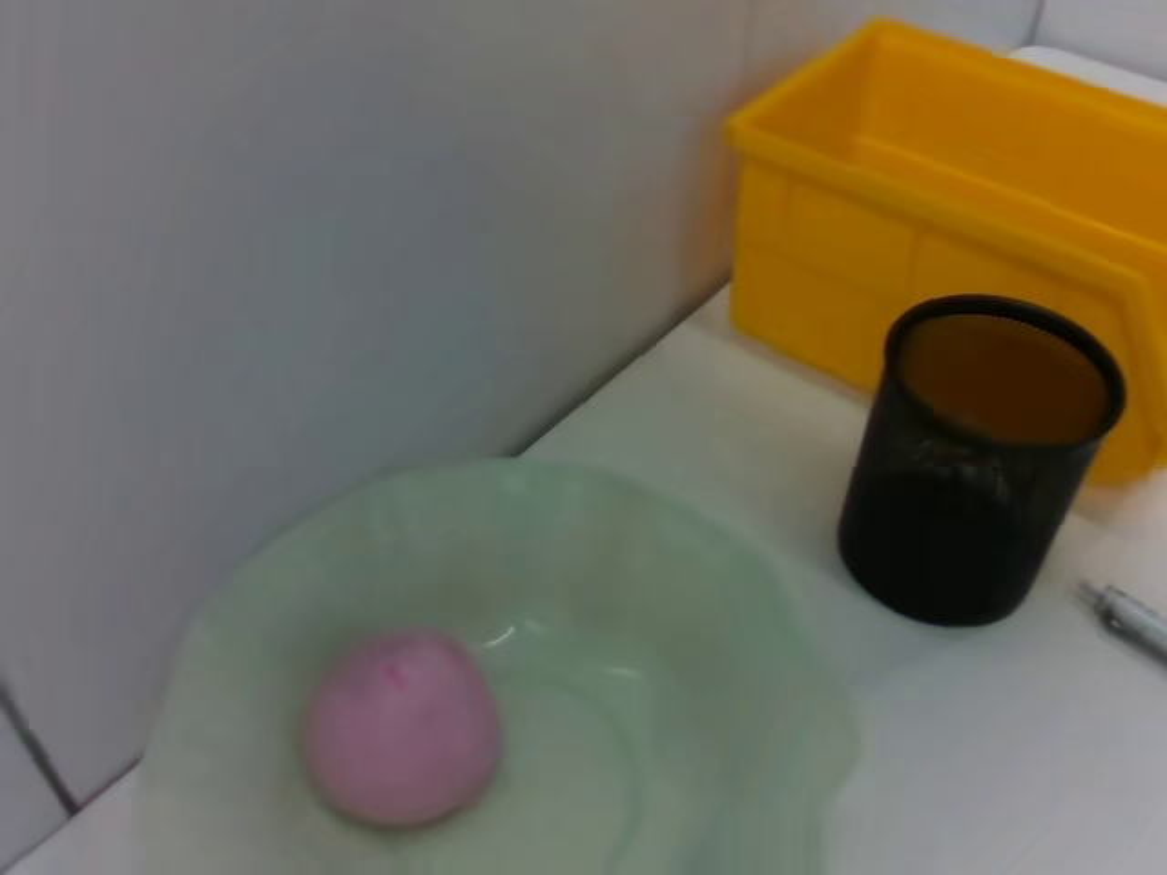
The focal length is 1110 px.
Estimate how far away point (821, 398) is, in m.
0.537
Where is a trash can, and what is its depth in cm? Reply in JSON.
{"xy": [947, 237], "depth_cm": 45.5}
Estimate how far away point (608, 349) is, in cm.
53.8
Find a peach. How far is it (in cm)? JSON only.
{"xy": [400, 728], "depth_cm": 35.2}
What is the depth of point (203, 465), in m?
0.359
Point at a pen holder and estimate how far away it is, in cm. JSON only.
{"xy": [976, 474], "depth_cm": 38.6}
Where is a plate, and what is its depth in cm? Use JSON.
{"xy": [691, 604], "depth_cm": 40.1}
